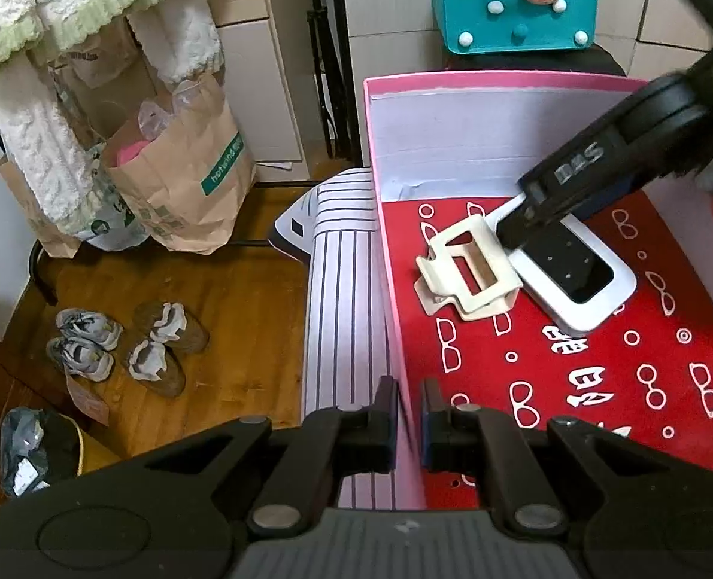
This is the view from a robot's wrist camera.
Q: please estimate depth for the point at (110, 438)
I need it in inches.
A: 37.4in
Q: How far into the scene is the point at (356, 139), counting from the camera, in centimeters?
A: 109.5cm
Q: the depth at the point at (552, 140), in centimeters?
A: 27.2cm
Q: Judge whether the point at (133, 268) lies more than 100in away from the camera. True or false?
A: false
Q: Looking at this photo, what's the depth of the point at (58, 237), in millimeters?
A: 1053mm
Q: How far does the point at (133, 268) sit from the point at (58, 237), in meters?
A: 0.273m
